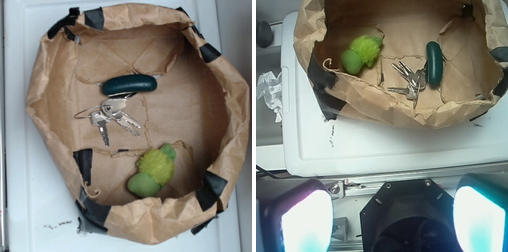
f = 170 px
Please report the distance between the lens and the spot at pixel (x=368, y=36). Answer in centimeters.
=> 29.5 cm
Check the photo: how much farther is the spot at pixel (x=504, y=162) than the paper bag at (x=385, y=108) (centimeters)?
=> 11.2 cm
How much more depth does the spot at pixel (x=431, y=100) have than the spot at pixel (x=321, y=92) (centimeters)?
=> 9.2 cm
